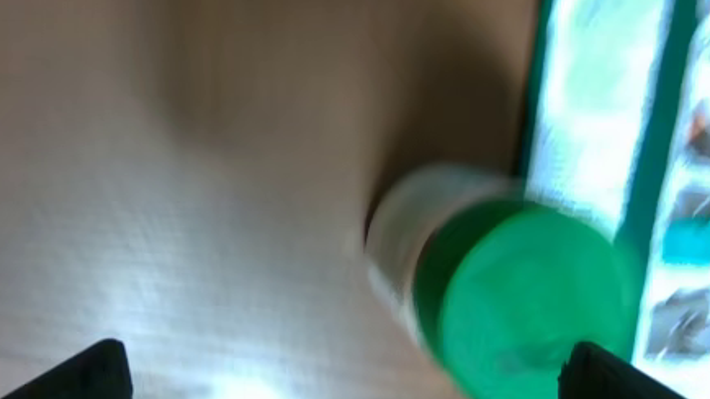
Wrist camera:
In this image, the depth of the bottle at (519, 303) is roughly 0.161 meters.
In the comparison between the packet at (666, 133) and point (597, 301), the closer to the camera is point (597, 301).
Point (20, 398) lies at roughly 0.070 meters from the camera.
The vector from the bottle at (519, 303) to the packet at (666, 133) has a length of 0.136 meters.
